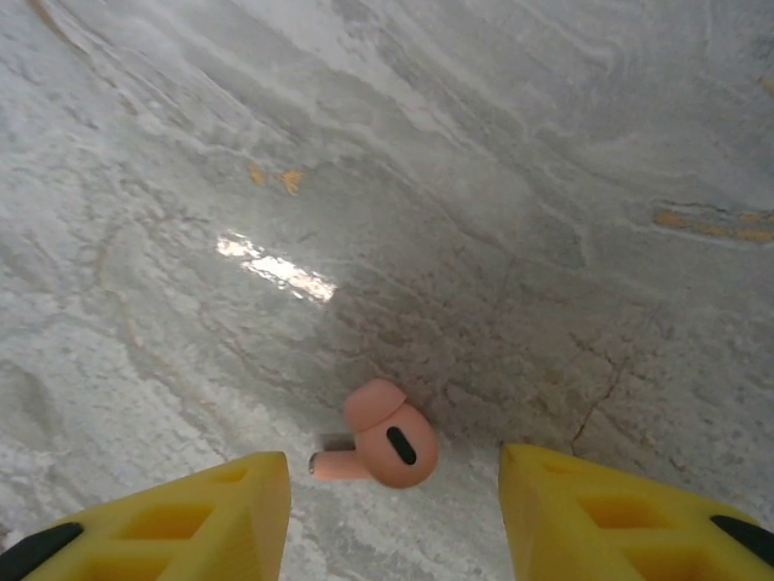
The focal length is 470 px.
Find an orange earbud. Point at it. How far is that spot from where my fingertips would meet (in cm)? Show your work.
Where the fingertips would meet: at (393, 469), depth ≈ 9.3 cm
Orange earbud: at (396, 442), depth ≈ 8.9 cm
Forward = object depth - fingertip depth = 8.9 - 9.3 = -0.4 cm
Right of the fingertips ≈ 0.0 cm
Down from the fingertips ≈ -0.7 cm
Distance = sqrt(forward^2 + right^2 + down^2) = sqrt((-0.4)^2 + 0.0^2 + (-0.7)^2) = 0.8 cm
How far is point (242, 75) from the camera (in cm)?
8.8
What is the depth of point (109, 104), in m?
0.098
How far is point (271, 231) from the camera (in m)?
0.097
